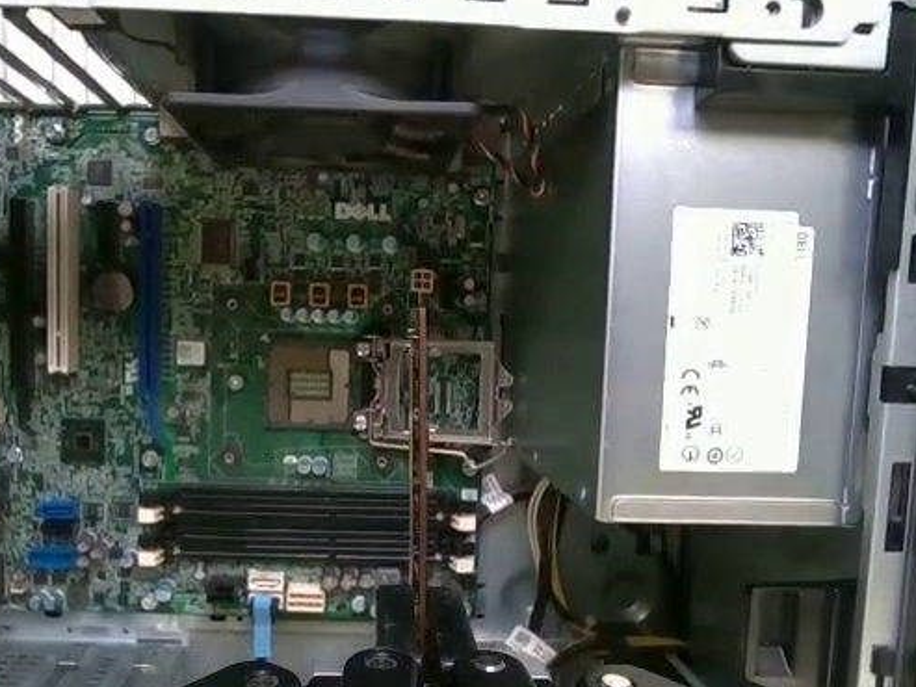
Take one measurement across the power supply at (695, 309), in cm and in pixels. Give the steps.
True size: about 12.4 cm
Opposite edges: (676, 521), (715, 102)
Apparent size = sqrt((715 - 676)^2 + (521 - 102)^2) = 421 px
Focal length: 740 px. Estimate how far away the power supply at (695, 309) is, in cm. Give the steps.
Distance from the camera = focal length * true size / apparent size = 740 * 12.4 / 421 = 21.8 cm
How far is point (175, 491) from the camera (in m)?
0.357
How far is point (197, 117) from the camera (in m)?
0.221
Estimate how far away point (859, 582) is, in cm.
21.9
